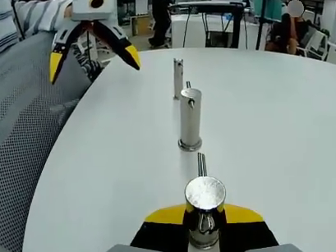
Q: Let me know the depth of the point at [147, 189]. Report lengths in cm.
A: 15.0 cm or so.
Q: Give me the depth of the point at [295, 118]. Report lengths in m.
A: About 0.214 m.
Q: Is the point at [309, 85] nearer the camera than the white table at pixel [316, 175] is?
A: nope
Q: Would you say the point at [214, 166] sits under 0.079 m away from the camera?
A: nope
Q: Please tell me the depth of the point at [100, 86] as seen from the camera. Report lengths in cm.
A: 34.3 cm from the camera.
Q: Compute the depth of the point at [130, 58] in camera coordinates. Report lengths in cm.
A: Depth: 28.4 cm.
